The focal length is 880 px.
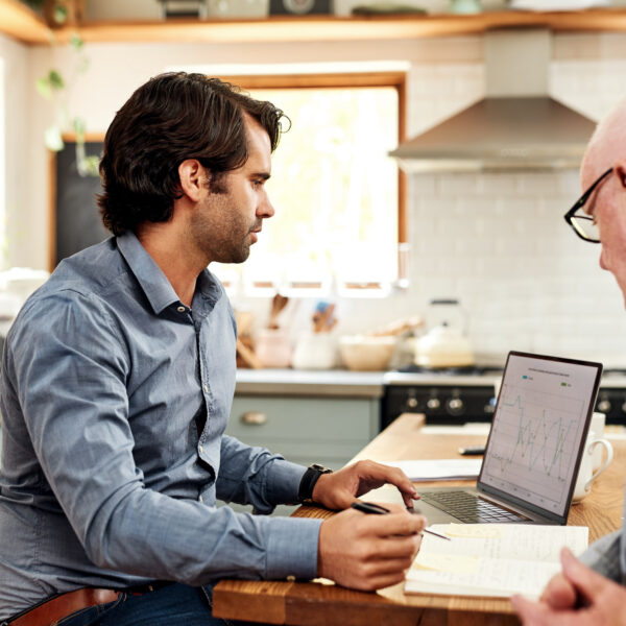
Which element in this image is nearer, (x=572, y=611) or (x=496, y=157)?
(x=572, y=611)

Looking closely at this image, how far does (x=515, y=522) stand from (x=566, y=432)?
0.19m

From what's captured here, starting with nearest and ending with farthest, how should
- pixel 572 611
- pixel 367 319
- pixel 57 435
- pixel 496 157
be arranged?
pixel 572 611, pixel 57 435, pixel 496 157, pixel 367 319

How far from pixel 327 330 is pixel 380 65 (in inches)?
54.3

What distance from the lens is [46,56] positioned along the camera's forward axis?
4.70 meters

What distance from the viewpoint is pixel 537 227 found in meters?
4.42

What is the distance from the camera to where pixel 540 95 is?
13.8ft

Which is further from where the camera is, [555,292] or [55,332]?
[555,292]

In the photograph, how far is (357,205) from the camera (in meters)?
4.66

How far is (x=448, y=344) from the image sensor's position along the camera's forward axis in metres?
4.07

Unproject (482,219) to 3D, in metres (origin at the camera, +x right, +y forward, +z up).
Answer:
(0.85, 4.45, 0.47)

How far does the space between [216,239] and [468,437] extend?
112 cm

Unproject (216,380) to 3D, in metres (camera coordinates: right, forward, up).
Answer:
(-0.19, 1.78, -0.14)

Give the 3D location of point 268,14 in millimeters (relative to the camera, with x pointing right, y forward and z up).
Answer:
(-218, 4344, 1468)

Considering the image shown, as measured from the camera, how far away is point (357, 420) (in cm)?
376

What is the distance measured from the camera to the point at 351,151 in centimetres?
466

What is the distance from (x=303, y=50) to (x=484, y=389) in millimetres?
2001

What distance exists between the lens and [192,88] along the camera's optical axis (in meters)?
1.70

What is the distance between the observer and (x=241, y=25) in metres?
4.21

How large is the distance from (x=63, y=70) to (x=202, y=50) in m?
0.76

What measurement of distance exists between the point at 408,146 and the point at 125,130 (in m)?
2.38

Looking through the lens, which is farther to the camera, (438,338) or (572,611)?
(438,338)

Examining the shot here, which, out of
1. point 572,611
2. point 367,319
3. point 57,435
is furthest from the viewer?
point 367,319
